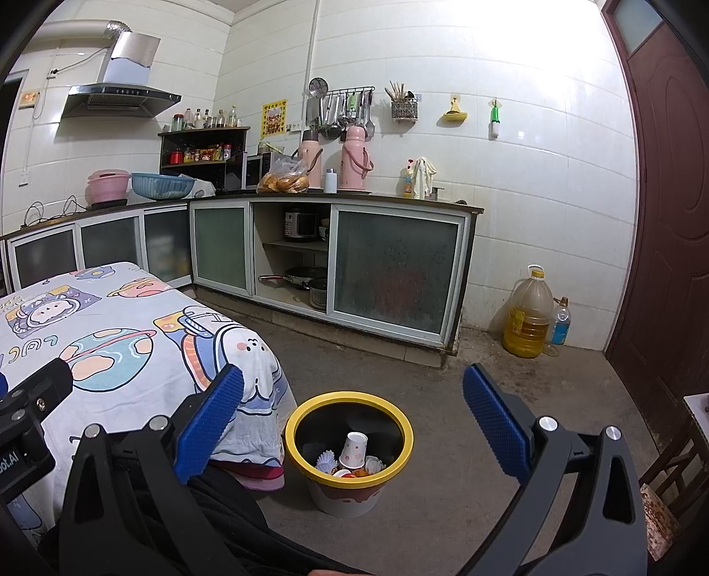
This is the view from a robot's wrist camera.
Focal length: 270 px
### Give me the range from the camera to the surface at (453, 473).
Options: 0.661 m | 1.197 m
0.661 m

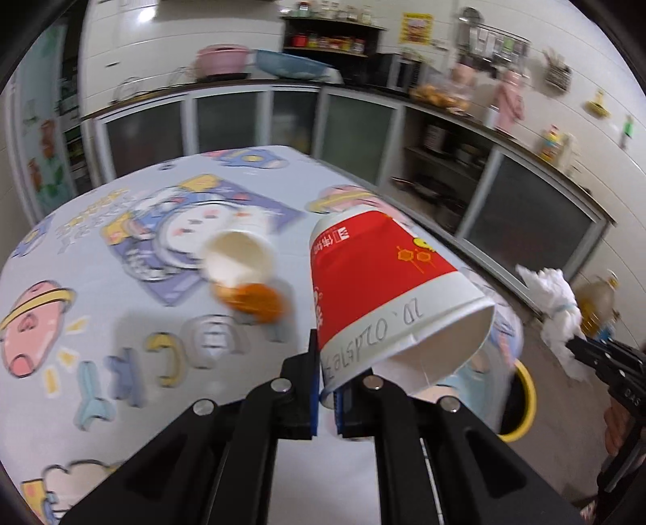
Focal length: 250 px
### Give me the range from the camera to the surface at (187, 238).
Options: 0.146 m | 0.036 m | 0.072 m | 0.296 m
0.296 m

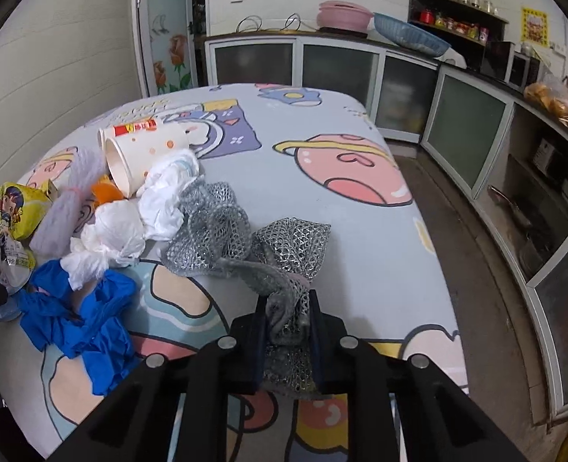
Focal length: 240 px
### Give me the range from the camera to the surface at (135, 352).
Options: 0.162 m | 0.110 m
0.110 m

